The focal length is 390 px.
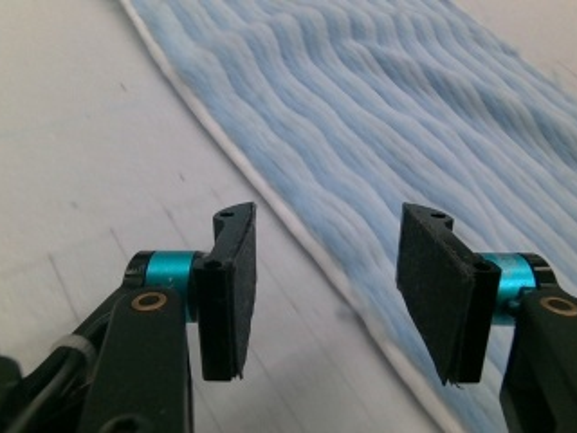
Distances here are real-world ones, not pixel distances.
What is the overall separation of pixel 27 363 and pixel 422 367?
12.0 centimetres

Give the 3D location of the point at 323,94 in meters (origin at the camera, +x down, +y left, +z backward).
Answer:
(-0.065, -0.019, -0.209)

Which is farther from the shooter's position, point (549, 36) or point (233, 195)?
point (549, 36)

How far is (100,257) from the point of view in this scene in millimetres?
128

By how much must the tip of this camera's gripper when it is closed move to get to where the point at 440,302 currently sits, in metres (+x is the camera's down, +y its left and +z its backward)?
(0.011, -0.022, 0.031)

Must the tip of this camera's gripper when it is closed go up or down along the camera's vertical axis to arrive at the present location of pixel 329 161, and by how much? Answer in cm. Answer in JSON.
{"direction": "up", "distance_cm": 3.3}

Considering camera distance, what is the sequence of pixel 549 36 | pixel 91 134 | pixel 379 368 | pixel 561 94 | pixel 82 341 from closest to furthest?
pixel 82 341, pixel 379 368, pixel 91 134, pixel 561 94, pixel 549 36

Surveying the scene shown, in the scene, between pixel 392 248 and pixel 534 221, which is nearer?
pixel 392 248

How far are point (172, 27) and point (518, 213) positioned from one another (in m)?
0.20

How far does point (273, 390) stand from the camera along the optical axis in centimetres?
11.8

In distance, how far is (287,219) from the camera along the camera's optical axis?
15.6 centimetres

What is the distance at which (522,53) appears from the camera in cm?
31.0

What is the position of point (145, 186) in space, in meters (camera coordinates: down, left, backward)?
(-0.011, 0.054, -0.148)

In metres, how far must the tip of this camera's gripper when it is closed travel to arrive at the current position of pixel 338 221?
0.05

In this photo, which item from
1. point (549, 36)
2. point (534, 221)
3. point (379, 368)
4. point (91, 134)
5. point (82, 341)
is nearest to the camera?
point (82, 341)

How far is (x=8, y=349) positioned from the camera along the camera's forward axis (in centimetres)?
10.7

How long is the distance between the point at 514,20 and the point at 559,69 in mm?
69

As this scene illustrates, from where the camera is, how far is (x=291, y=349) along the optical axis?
126mm

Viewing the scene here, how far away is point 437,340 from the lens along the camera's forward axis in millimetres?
83

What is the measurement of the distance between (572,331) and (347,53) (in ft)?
0.70

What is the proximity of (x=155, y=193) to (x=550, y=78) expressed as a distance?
306 millimetres

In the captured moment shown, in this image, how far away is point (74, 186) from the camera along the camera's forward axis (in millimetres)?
141

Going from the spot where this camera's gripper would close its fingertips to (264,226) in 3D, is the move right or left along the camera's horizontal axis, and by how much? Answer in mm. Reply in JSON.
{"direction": "left", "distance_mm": 20}

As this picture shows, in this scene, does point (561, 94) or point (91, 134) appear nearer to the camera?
point (91, 134)

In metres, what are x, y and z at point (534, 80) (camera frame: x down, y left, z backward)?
(-0.101, -0.182, -0.286)

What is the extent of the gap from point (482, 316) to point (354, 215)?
0.09 meters

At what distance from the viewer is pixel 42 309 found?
0.376ft
